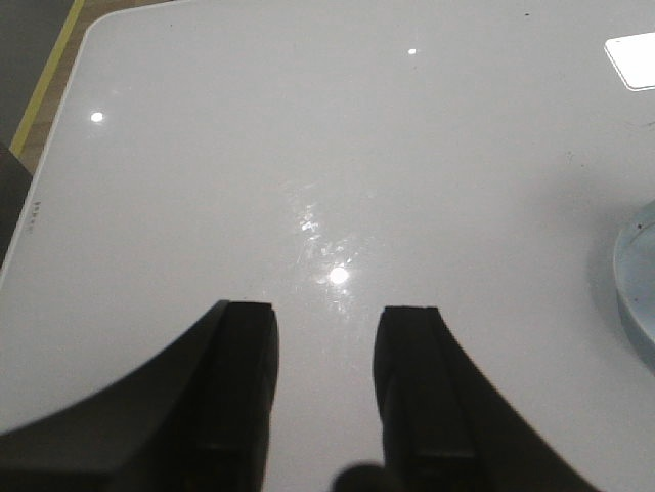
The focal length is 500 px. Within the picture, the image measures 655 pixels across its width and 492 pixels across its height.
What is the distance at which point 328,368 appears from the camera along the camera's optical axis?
0.417 metres

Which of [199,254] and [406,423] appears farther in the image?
[199,254]

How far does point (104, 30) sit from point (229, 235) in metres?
0.469

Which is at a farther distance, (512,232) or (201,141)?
(201,141)

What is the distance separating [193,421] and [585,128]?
543mm

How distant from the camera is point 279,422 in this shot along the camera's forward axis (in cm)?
39.8

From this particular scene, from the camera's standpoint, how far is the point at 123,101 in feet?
2.183

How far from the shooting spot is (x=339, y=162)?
1.797 feet

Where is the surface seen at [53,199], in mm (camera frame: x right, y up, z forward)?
(-315, 27, 580)

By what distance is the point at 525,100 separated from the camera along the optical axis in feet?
1.831

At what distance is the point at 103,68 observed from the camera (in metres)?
0.717

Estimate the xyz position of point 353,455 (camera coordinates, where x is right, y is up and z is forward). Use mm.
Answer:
(19, -173, 377)

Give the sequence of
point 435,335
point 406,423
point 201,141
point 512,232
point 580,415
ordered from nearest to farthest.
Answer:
point 406,423
point 435,335
point 580,415
point 512,232
point 201,141

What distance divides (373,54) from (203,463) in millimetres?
627

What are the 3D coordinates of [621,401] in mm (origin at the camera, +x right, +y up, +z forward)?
(215, -130, 371)

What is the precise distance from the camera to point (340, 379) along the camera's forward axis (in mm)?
410

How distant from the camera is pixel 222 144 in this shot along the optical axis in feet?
1.945

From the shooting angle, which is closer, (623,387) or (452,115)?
(623,387)

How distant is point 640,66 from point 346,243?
1.278 ft

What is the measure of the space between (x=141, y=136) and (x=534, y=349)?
495mm

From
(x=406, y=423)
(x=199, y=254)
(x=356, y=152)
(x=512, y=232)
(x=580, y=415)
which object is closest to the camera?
(x=406, y=423)

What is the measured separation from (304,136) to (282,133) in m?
0.027

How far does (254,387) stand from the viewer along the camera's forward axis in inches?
3.43
